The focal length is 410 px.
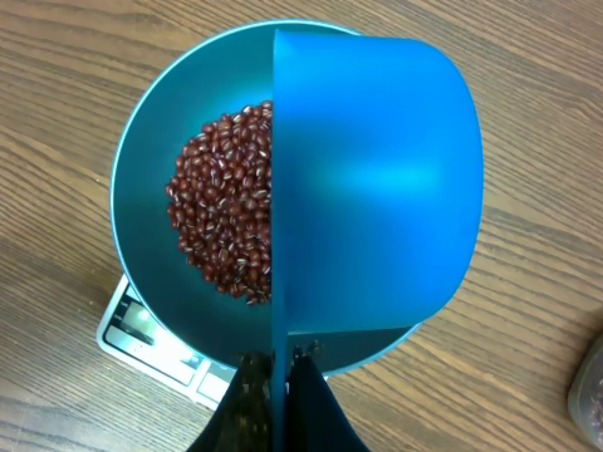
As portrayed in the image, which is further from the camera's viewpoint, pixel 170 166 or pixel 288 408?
pixel 170 166

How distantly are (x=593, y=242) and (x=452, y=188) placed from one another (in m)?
0.274

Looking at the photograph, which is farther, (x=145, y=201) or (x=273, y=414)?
(x=145, y=201)

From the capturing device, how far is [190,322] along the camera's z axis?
0.663ft

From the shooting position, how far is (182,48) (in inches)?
11.15

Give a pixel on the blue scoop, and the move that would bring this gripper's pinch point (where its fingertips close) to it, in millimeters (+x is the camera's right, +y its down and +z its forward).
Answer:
(374,176), offset (19, -45, -8)

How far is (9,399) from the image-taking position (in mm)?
285

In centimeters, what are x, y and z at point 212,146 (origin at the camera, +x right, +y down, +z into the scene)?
(-5.0, -4.5, 22.8)

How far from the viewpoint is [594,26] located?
294 millimetres

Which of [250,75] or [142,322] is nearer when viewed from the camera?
[250,75]

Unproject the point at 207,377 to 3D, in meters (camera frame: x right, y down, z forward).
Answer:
(-0.063, 0.102, 0.273)

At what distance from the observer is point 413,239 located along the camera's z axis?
9.0cm

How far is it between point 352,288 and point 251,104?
0.171 meters

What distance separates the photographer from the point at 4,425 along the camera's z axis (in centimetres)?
28.5

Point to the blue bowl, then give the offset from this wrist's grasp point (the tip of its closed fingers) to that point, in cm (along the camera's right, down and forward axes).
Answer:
(142, 188), offset (-7.8, -5.3, 10.9)

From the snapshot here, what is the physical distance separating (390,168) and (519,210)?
249 millimetres

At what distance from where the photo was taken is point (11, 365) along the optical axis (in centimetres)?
28.4

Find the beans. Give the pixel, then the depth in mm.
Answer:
(220, 200), 226 mm

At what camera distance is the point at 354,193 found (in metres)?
0.087

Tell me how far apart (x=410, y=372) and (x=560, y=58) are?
0.249m
